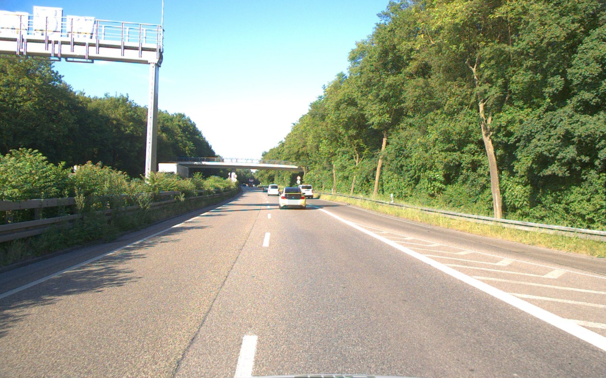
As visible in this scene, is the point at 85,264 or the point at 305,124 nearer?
the point at 85,264

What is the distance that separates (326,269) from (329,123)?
53461 mm

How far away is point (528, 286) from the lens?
8096mm

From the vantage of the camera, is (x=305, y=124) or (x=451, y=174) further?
(x=305, y=124)

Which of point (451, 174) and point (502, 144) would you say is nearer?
point (502, 144)

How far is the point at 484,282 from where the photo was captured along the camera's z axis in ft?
27.4

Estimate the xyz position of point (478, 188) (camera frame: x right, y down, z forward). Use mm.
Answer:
(9125, 127, 27335)

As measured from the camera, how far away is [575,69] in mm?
16924

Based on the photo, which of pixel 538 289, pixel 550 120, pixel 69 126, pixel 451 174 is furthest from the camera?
pixel 69 126

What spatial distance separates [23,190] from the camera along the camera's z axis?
453 inches

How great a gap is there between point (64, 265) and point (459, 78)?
969 inches

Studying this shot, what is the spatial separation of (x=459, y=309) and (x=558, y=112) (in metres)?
14.9

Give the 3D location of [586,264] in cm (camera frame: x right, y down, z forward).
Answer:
(680, 182, 1242)

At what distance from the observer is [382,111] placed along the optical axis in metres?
40.5

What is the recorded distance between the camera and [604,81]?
16972 mm

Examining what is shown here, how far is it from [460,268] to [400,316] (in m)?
4.10

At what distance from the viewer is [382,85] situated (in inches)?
1549

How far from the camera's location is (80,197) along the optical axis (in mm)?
12982

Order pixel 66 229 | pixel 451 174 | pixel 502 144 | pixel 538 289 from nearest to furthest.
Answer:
pixel 538 289, pixel 66 229, pixel 502 144, pixel 451 174

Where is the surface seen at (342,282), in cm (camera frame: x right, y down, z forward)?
(57, 149, 828)

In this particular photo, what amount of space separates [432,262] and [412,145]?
91.3ft

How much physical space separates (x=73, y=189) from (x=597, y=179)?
1706cm

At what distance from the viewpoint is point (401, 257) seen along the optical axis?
11.3 m
